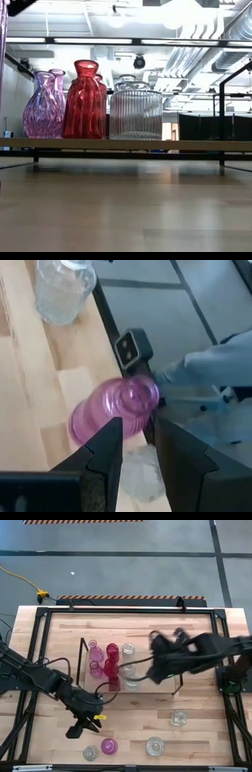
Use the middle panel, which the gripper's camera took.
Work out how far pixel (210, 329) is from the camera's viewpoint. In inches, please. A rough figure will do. It's roughly 80 inches from the lens.
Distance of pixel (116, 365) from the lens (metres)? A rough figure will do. 0.35 metres from the camera.
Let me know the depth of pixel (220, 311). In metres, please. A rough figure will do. That's 2.24 metres.
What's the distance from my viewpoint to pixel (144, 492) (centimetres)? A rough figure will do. I'd say 24 centimetres.
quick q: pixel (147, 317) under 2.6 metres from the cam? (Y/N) Y
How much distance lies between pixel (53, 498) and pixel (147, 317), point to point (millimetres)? My estimate is 1785 millimetres.
